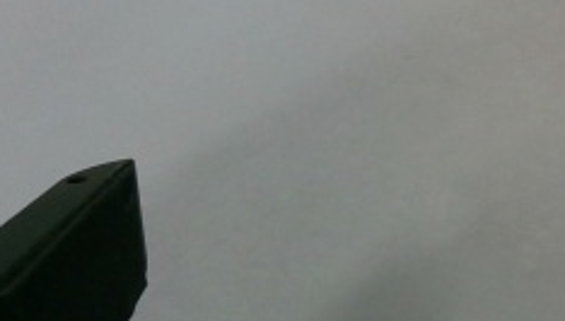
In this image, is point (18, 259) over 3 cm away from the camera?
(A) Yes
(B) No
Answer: A
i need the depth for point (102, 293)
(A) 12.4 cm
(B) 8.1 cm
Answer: B
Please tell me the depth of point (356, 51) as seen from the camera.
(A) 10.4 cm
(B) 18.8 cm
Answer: B
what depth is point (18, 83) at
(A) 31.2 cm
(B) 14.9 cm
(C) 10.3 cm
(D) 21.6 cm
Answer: D
